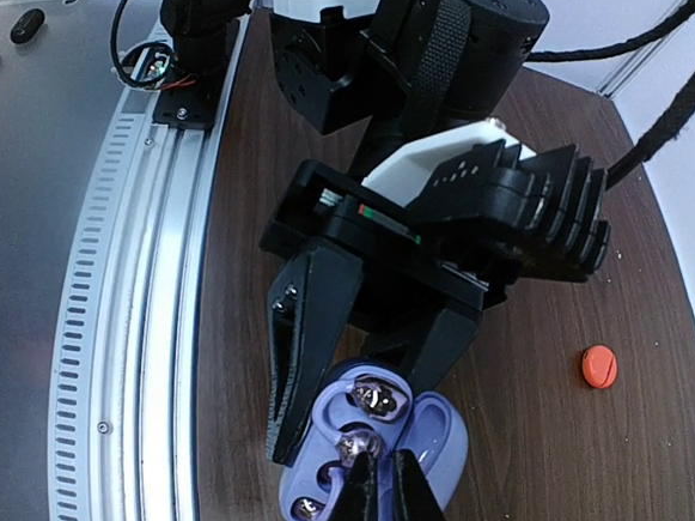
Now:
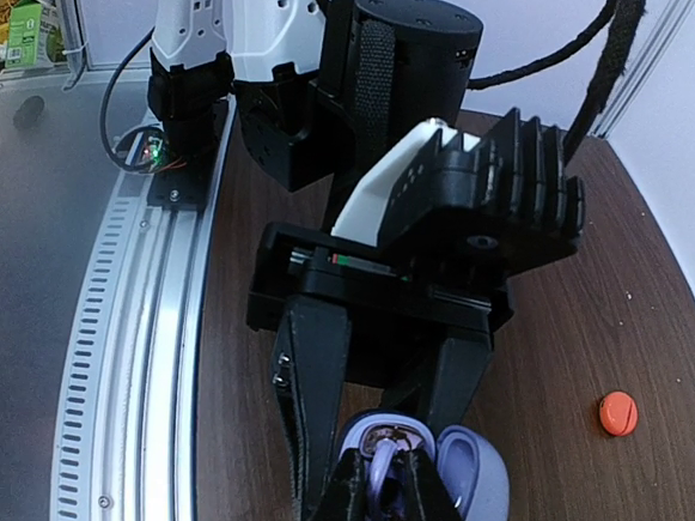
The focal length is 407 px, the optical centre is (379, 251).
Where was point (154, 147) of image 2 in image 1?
[161, 64]
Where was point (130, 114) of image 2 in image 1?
[138, 29]
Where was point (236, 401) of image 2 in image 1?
[238, 325]
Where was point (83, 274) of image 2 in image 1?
[83, 193]
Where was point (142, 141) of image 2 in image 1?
[149, 57]
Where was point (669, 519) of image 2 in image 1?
[635, 474]
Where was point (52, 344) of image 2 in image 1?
[50, 265]
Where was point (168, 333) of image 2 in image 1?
[171, 254]
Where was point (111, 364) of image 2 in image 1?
[112, 285]
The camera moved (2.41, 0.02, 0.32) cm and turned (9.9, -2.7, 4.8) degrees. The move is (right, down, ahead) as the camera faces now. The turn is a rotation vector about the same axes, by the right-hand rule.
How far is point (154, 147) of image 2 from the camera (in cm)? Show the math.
Same point in image 1: (161, 64)
Lens distortion: too large to triangulate
Depth by eye ≈ 44.9 cm
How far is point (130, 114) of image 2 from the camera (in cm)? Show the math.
Same point in image 1: (138, 29)
Lens distortion: too large to triangulate
Depth by eye ≈ 47.5 cm
